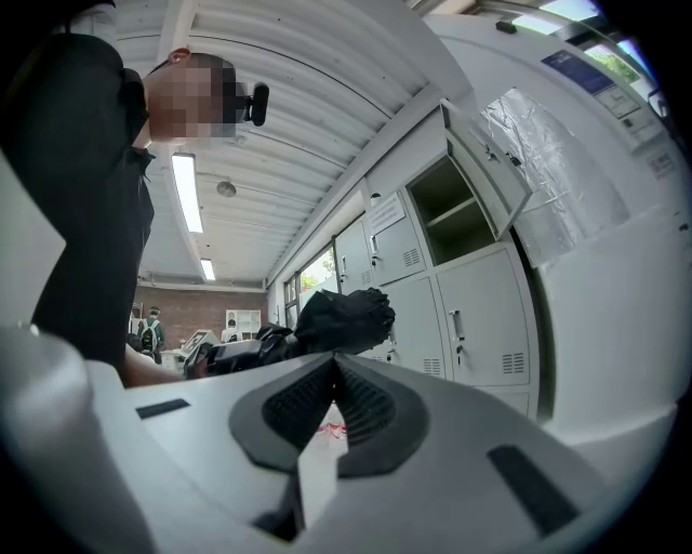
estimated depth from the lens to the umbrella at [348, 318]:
22 centimetres
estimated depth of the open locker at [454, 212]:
58 centimetres
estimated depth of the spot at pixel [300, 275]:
372 centimetres
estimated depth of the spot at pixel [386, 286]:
78 centimetres
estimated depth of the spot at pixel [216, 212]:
194 centimetres
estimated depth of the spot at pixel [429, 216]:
75 centimetres
